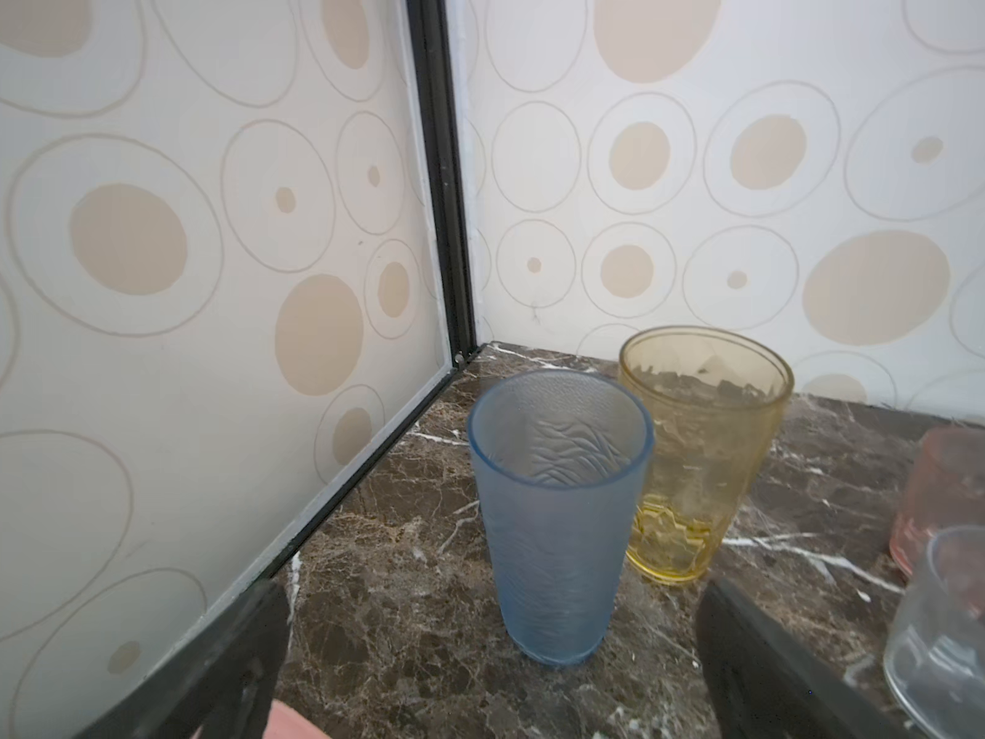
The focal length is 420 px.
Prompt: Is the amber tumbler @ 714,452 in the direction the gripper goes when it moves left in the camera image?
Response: no

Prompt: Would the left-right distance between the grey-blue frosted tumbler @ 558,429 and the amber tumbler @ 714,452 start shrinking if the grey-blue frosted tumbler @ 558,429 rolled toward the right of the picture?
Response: yes

